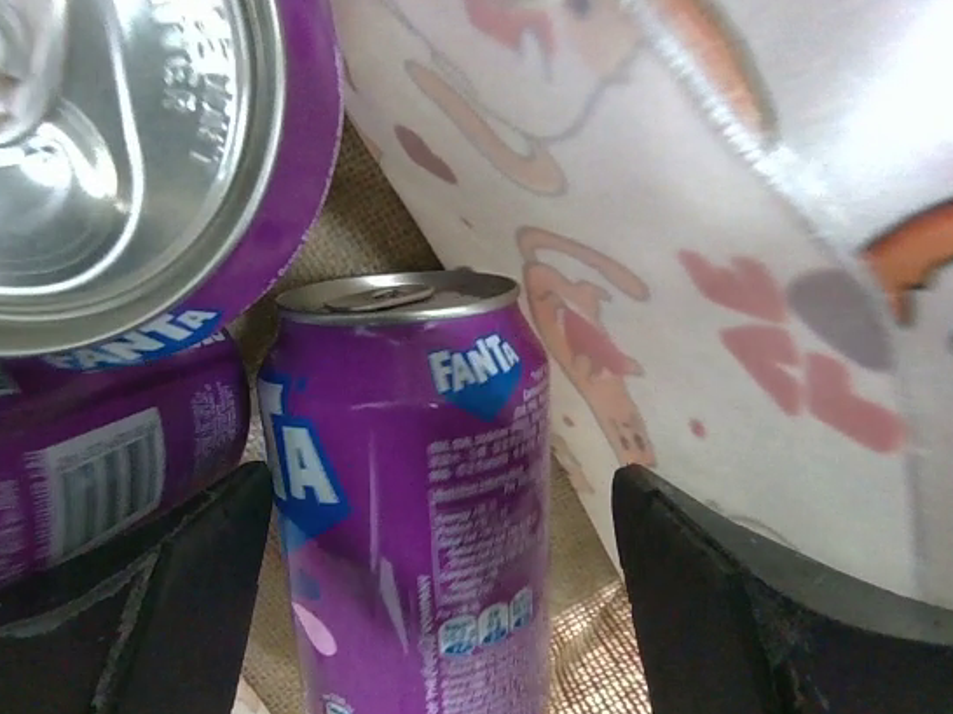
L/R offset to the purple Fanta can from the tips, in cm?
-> left by 0.5 centimetres
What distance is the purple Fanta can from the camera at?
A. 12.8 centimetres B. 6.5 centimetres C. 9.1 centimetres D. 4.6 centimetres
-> A. 12.8 centimetres
